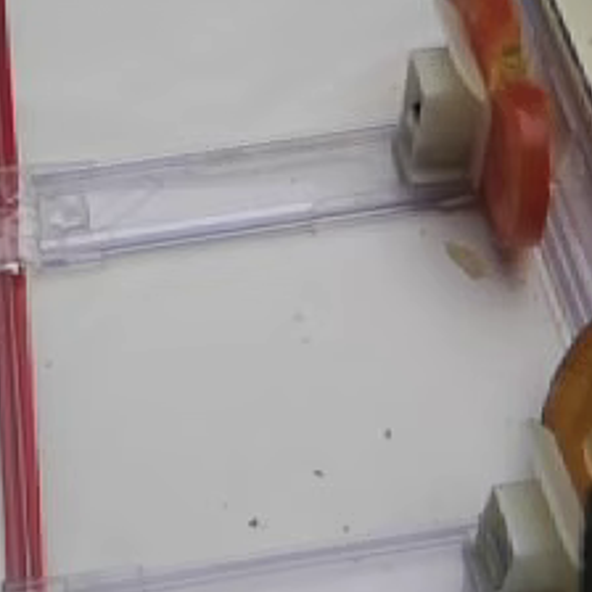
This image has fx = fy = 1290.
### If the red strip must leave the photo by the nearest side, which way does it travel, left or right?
left

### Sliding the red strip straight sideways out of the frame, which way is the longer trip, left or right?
right

